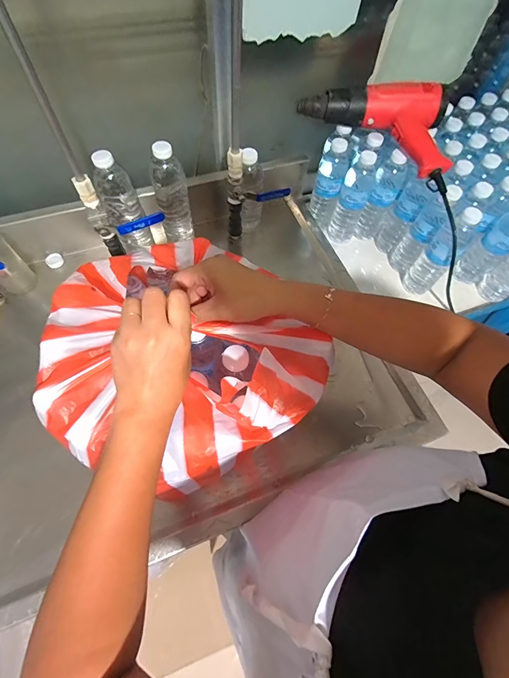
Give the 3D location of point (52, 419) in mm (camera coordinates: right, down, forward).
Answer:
(-213, 85, 331)

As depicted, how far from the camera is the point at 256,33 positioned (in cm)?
50.5

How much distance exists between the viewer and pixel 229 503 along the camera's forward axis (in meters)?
0.484

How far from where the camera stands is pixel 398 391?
1.848 ft

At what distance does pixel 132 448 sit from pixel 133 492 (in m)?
0.035

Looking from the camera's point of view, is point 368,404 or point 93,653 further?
point 368,404

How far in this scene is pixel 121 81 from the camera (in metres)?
0.702

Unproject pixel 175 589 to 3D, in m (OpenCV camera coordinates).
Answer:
(-0.299, 0.955, 1.201)

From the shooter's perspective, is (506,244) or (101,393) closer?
(101,393)

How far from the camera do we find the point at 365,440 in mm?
521

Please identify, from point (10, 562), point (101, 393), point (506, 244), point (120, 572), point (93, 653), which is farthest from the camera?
point (506, 244)

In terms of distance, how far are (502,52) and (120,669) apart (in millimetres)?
1378

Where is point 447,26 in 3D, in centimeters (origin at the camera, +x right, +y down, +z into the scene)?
(37.8, -61.3, 61.7)

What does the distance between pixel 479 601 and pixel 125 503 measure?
9.56 inches

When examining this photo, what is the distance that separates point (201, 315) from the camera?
1.112 feet

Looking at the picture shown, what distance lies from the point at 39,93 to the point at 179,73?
18.43 inches

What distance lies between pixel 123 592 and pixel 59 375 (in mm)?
219

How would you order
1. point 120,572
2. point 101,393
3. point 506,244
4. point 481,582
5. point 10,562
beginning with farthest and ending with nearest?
point 506,244, point 10,562, point 101,393, point 120,572, point 481,582

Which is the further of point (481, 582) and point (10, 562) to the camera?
point (10, 562)

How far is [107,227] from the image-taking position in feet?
1.765

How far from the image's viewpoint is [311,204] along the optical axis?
2.454 ft

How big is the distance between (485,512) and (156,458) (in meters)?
0.249

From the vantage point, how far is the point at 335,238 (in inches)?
29.80
